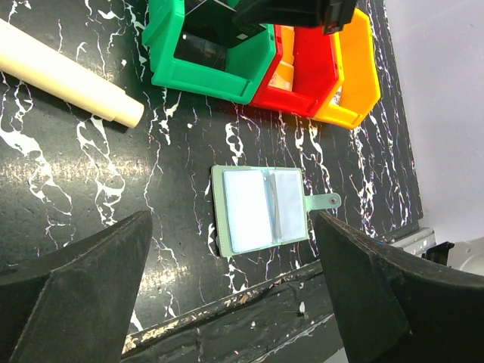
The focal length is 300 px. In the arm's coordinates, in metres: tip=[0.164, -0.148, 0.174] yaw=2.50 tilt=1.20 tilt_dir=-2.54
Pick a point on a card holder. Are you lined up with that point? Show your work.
Card holder: pixel (265, 208)
Where the gripper would land if lowered vertically: (121, 230)
Offset right in the image ~ 0.171 m
Offset up in the image ~ 0.033 m
Image right, in the arm's axes = (cos(yaw), sin(yaw)) = (cos(2.50), sin(2.50)) = (-0.801, 0.598)
Image up, in the arm's axes = (-sin(yaw), cos(yaw)) = (-0.598, -0.801)
Move = offset right * image right + offset up * image up = 0.171 * (-0.801, 0.598) + 0.033 * (-0.598, -0.801) = (-0.157, 0.076) m
New position = tip + move = (0.164, -0.148) + (-0.157, 0.076) = (0.007, -0.072) m
Distance to move = sqrt((-0.157)**2 + 0.076**2) = 0.174 m
Lined up (within 0.02 m)? 0.174 >= 0.02, so no
